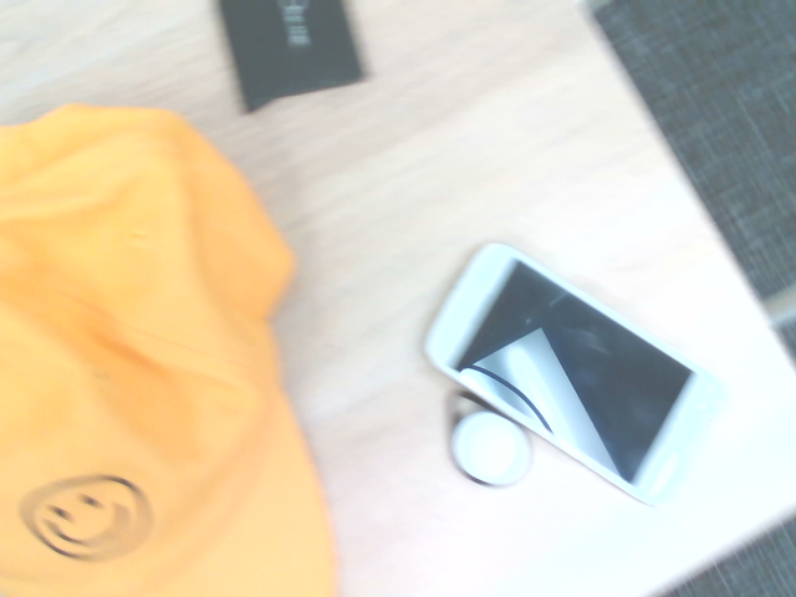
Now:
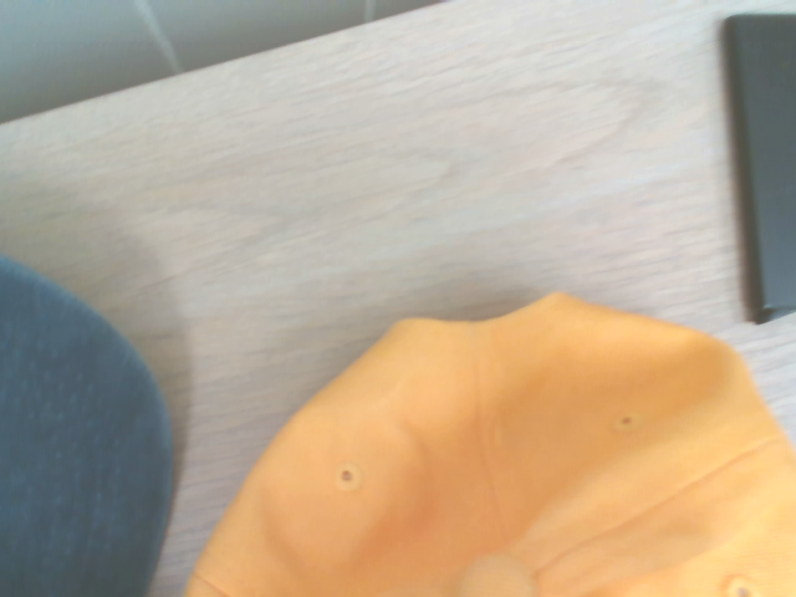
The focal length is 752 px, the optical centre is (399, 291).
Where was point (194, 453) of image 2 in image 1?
out of view
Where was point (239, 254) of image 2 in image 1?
out of view
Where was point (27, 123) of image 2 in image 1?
out of view
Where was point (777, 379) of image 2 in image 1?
[277, 152]
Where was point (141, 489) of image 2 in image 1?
out of view
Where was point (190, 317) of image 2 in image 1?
out of view
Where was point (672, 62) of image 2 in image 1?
out of view
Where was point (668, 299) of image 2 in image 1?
[187, 108]
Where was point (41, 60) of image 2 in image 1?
out of view
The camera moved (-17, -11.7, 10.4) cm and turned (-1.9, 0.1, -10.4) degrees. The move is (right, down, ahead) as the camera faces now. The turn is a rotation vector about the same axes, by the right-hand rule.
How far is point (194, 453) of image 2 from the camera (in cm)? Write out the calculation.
Match in image 1: out of view, so can't triangulate
Estimated depth: about 23.4 cm
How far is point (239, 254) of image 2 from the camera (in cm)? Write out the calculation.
Match in image 1: out of view, so can't triangulate
Estimated depth: about 23.8 cm
